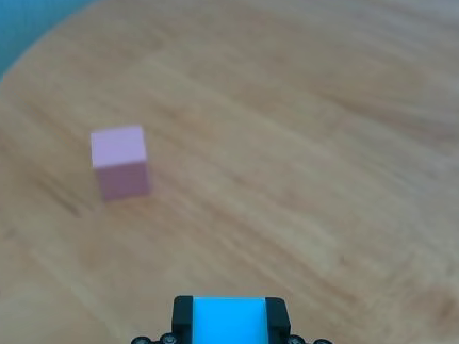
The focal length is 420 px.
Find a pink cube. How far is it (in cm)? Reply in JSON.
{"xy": [118, 148], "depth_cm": 24.0}
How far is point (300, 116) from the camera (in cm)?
30.4
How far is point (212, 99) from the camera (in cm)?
31.7
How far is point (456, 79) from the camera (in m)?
0.330
